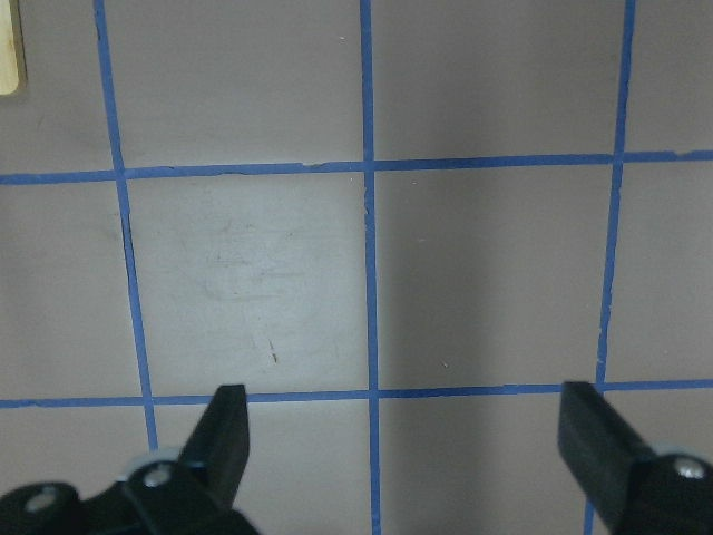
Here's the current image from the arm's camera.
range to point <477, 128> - 48.8 centimetres
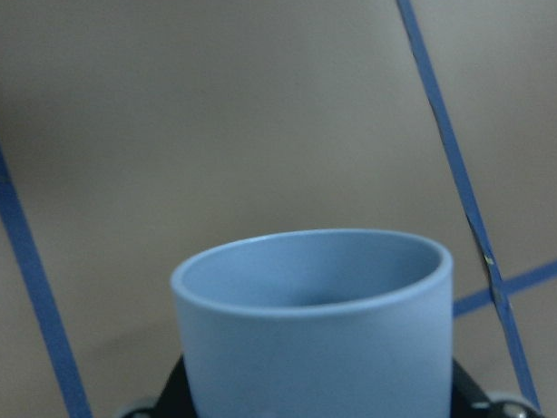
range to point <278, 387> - 9.7 centimetres
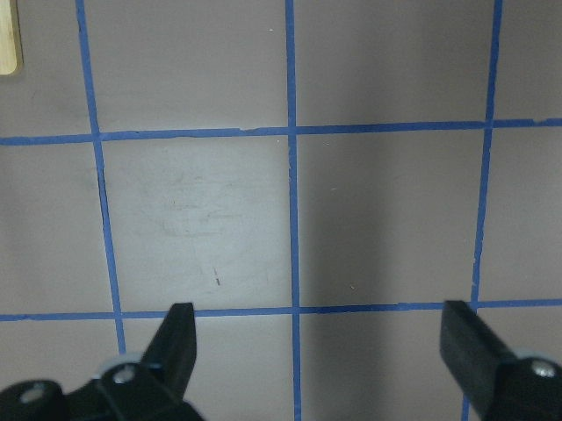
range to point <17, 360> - 56.3 centimetres
